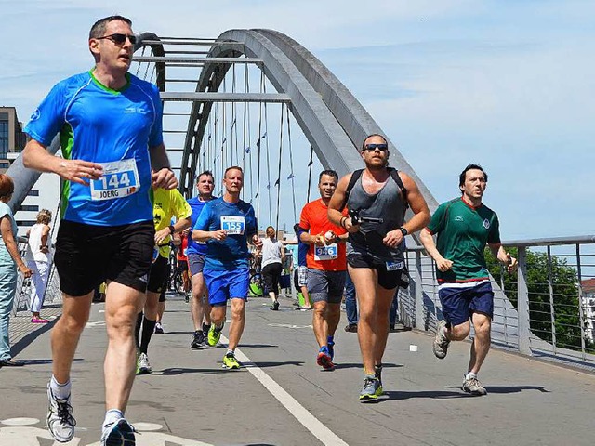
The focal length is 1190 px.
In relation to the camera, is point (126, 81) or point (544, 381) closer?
point (126, 81)

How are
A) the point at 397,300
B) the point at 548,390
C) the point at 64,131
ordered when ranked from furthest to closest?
the point at 397,300
the point at 548,390
the point at 64,131

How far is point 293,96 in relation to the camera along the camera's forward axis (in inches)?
1142

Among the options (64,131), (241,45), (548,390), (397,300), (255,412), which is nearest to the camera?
(64,131)

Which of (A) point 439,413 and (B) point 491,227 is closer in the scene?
(A) point 439,413

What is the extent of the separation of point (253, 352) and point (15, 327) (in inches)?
190

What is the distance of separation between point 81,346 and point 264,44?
65.1ft

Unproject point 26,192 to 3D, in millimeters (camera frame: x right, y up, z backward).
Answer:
(-4595, 512, -20188)

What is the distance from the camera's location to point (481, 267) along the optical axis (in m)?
9.06

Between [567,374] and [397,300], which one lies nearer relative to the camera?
[567,374]

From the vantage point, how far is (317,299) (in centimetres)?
1085

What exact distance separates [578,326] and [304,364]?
2604mm

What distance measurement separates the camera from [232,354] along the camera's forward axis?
10.5 m

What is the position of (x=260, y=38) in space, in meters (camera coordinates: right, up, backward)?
(-1.00, 5.03, -32.47)

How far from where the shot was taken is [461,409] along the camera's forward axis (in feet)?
25.3

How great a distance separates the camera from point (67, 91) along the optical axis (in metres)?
5.61

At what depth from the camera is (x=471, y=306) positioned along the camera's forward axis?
903 centimetres

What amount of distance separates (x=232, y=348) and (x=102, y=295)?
665 inches

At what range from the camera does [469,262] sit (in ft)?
29.7

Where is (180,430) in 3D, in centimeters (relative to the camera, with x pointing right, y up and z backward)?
(-65, -115, -660)

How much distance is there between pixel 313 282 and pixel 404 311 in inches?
257

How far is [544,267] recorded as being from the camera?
12.2 metres

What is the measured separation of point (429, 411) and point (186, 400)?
64.5 inches
